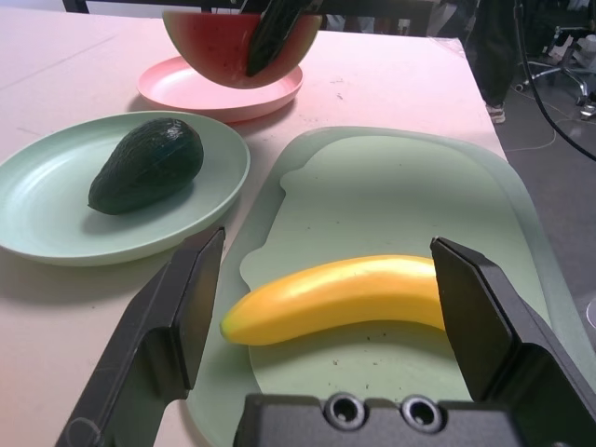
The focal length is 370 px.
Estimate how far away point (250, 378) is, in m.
0.19
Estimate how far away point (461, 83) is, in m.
0.48
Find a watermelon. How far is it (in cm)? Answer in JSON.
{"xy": [211, 42], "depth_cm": 29.9}
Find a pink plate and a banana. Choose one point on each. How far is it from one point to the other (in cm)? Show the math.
Pink plate: pixel (170, 84), depth ≈ 45.8 cm
Banana: pixel (387, 286), depth ≈ 19.5 cm
Gap in the image plane ≈ 29.4 cm
Depth gap = 45.8 - 19.5 = 26.3 cm
Distance = sqrt(gap in the image plane^2 + depth gap^2) = sqrt(29.4^2 + 26.3^2) = 39.4 cm
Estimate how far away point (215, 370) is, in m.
0.19
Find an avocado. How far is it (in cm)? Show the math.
Pixel: (155, 160)
Edge pixels: (88, 197), (198, 136)
Size in the image = sqrt((198 - 88)^2 + (197 - 136)^2) = 126 px
Physical size ≈ 8.9 cm
Depth = focal length * physical size / size in the image = 370 * 8.9 / 126 = 26.1 cm
